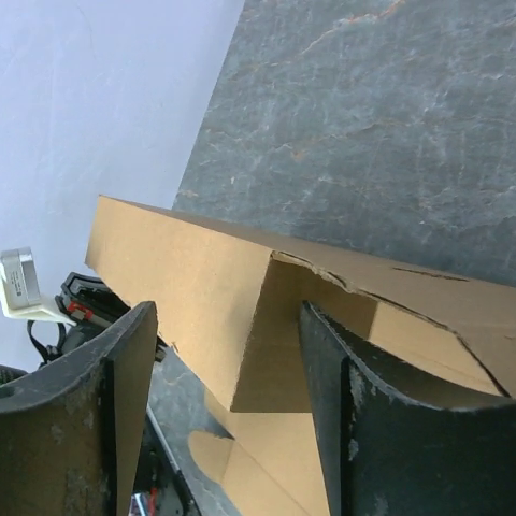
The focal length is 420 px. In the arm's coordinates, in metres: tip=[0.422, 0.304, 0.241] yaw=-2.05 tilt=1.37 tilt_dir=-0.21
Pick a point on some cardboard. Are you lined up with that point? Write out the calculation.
Cardboard: at (228, 285)
Going straight down, the gripper lands at: (237, 312)
Offset right in the picture ≈ -0.006 m
Offset up in the picture ≈ 0.012 m
Picture right, in the arm's axes = (cos(yaw), sin(yaw)) = (cos(-2.05), sin(-2.05)) = (-0.461, -0.887)
Picture up, in the arm's axes = (-sin(yaw), cos(yaw)) = (0.887, -0.461)
Move = offset right × picture right + offset up × picture up = -0.006 × (-0.461, -0.887) + 0.012 × (0.887, -0.461) = (0.013, 0.000) m
Target = tip + move = (0.422, 0.304) + (0.013, 0.000) = (0.435, 0.304) m
Distance to move = √(0.013² + 0.000²) = 0.013 m
Lined up (within 0.02 m)? 0.013 < 0.02, so yes
